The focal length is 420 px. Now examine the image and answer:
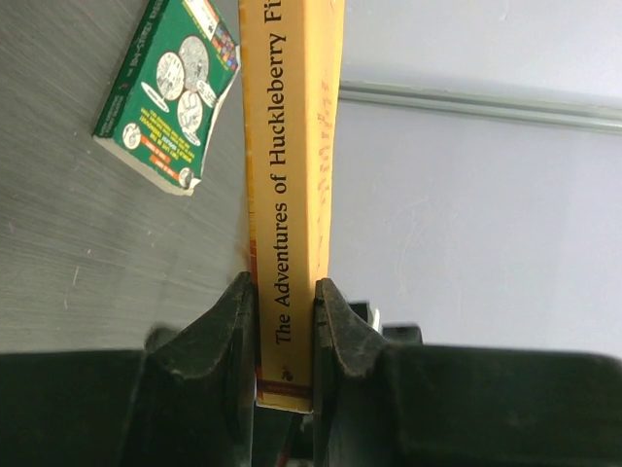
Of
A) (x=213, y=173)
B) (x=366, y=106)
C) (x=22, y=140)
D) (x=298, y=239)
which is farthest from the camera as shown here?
(x=366, y=106)

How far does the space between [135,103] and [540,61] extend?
1.861 feet

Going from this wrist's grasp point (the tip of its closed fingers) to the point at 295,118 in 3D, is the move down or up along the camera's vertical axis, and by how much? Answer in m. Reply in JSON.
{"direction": "up", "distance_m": 0.048}

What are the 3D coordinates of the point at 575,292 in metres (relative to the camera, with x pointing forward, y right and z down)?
(0.660, 0.405, 0.090)

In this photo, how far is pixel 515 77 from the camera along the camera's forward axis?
2.189 ft

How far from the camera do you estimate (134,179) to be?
0.418 metres

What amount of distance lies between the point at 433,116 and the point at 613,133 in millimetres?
282

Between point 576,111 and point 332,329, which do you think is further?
point 576,111

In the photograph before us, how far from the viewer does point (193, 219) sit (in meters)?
0.544

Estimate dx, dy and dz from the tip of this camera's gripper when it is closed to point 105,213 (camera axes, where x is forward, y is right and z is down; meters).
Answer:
(0.239, -0.185, -0.038)

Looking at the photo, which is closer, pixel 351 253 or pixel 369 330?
pixel 369 330

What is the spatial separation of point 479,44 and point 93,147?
544 mm

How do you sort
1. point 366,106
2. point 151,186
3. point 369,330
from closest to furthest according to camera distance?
point 369,330 → point 151,186 → point 366,106

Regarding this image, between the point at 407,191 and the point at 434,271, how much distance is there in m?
0.148

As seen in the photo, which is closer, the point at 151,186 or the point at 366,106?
the point at 151,186

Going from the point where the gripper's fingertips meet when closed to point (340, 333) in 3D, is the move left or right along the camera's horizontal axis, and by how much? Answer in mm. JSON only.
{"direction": "right", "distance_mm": 17}

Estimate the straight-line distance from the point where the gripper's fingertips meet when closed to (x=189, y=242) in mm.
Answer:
424

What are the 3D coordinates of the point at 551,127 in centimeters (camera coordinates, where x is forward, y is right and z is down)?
(72.8, 40.5, -17.8)

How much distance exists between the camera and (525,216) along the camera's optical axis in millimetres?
700

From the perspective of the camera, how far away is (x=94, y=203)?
1.224ft

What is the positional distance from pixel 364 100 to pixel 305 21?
0.733 m

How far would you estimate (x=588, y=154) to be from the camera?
0.707m

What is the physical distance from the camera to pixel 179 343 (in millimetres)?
84

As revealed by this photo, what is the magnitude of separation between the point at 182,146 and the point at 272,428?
31.7 cm

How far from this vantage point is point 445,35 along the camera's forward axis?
0.619 meters

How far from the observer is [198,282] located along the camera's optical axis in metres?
0.590

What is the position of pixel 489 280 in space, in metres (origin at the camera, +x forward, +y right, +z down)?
(0.685, 0.284, 0.075)
